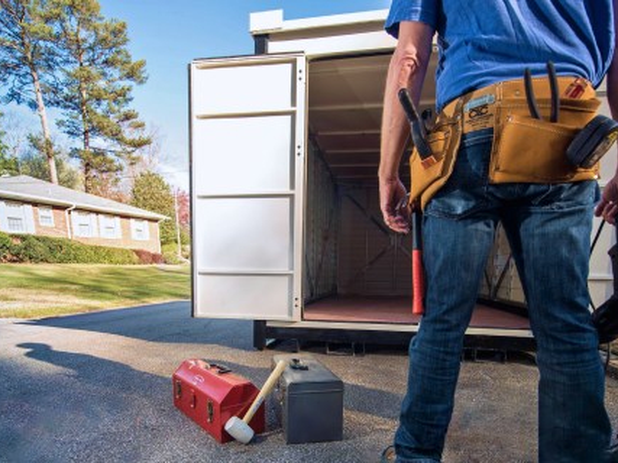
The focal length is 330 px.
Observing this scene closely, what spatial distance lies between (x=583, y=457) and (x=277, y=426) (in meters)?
1.28

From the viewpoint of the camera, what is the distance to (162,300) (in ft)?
30.0

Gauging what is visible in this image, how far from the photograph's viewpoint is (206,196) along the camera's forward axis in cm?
309

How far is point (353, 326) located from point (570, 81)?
2.45 meters

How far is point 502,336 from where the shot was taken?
9.07 ft

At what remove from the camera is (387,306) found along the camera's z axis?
193 inches

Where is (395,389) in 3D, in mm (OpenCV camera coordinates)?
(581, 1061, 2223)

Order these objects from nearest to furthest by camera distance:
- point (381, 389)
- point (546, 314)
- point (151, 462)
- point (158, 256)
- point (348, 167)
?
point (546, 314) → point (151, 462) → point (381, 389) → point (348, 167) → point (158, 256)

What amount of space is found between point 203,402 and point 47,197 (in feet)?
40.1

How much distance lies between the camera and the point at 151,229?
630 inches

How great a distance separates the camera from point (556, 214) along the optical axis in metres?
0.80

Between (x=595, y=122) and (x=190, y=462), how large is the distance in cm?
171

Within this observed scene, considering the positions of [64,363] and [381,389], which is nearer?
[381,389]

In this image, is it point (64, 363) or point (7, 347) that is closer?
point (64, 363)

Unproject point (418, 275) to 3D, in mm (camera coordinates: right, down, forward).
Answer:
(319, 128, 964)

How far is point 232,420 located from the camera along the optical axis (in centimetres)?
139

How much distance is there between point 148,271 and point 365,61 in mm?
10924

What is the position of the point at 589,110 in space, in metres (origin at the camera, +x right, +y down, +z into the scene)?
(0.64, -0.28, 0.77)

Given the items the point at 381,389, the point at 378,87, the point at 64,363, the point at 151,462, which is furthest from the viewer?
the point at 378,87

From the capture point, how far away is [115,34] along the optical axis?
520 inches

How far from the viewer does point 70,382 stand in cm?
221

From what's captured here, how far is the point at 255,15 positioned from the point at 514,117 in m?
2.96

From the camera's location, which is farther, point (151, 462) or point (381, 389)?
point (381, 389)
